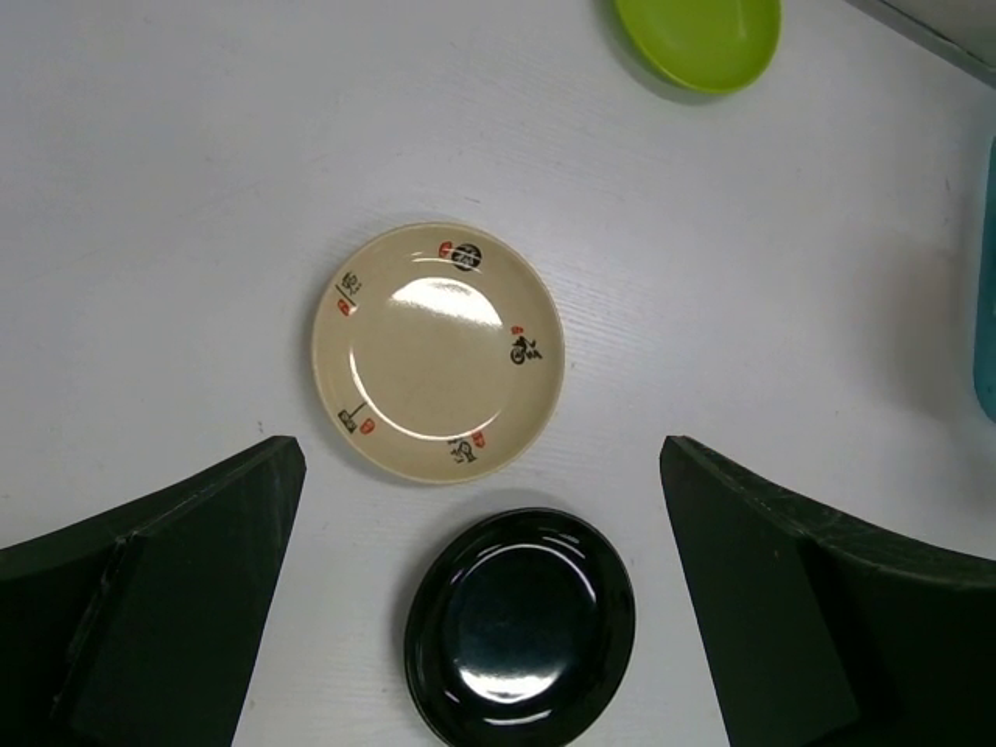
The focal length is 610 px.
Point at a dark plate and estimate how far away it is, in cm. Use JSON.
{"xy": [520, 629], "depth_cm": 36.7}
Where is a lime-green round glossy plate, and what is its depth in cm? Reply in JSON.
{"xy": [710, 45], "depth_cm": 44.6}
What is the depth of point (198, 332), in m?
0.319
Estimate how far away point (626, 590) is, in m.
0.384
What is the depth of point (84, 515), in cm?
29.7
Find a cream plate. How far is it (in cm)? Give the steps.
Pixel: (438, 343)
Endpoints: (347, 262), (530, 444)
Size in pixels = √((530 − 347)² + (444 − 262)²) = 258 px
Real size ≈ 15.0 cm
Depth = focal length × real size / size in pixels = 610 × 15.0 / 258 = 35.5 cm
